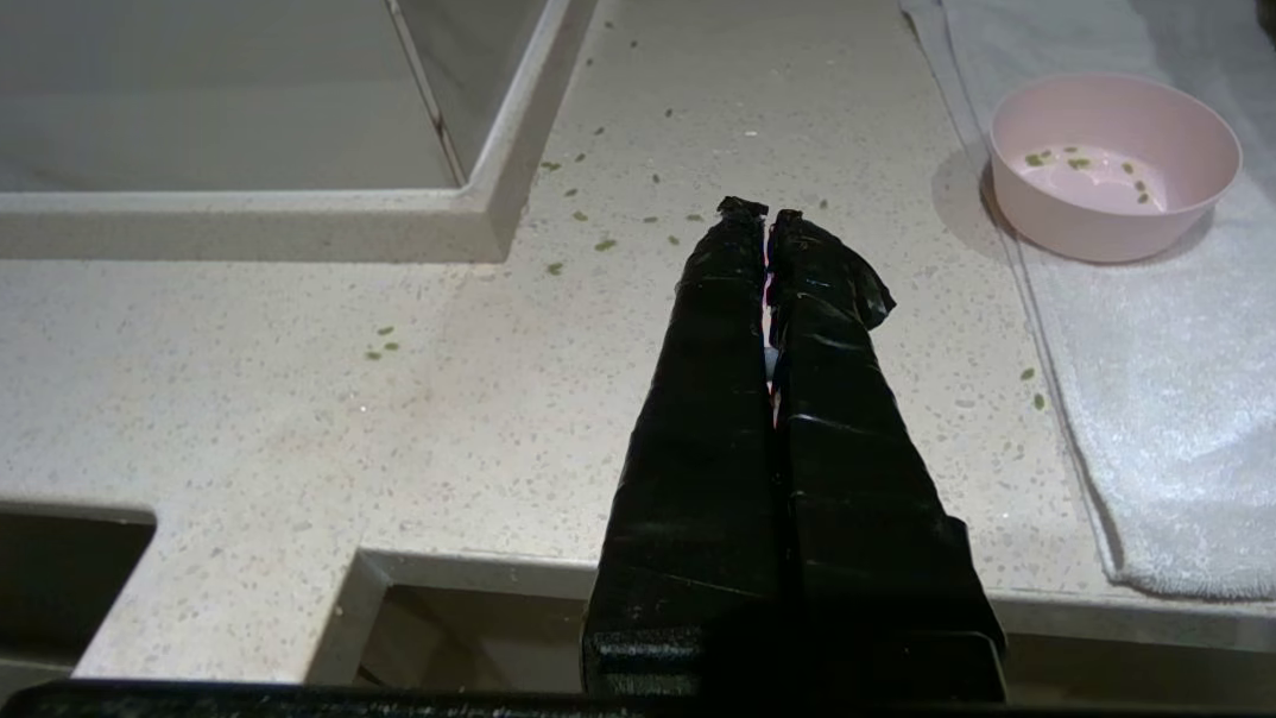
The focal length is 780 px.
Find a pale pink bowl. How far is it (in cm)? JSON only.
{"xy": [1118, 155], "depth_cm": 45.4}
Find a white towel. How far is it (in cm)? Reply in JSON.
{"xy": [1245, 351], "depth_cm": 36.1}
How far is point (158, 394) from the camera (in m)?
0.409
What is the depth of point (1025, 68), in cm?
52.9
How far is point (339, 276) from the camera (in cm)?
45.3
